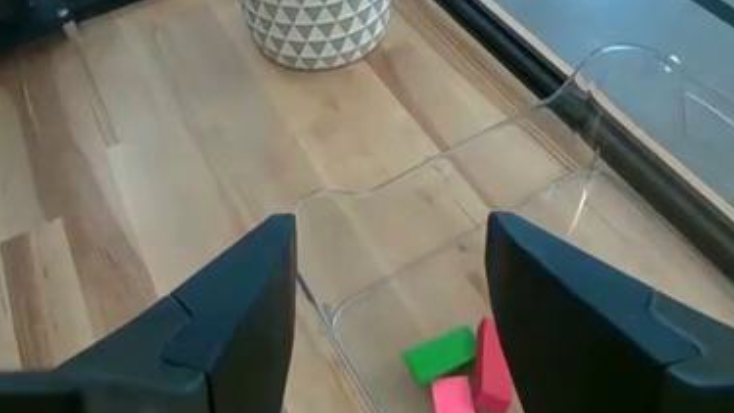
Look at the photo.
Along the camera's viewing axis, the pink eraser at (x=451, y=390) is 35.4 centimeters out.
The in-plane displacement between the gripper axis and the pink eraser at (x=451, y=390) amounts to 5.2 centimeters right and 20.4 centimeters down.
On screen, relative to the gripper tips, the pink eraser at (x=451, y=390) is lower.
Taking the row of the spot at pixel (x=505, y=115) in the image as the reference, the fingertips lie below it.
